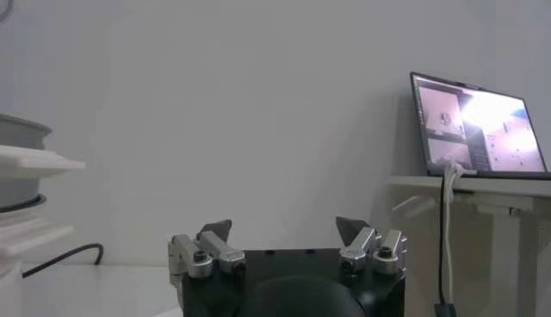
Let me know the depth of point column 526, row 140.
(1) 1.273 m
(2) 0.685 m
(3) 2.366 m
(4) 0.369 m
(2)
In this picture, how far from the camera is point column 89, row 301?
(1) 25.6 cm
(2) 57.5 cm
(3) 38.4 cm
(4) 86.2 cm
(3)
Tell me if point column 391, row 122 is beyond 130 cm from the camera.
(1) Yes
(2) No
(2)
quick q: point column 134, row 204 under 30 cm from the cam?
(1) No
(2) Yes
(1)
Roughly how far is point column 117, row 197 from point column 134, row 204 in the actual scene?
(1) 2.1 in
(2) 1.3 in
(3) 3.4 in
(2)
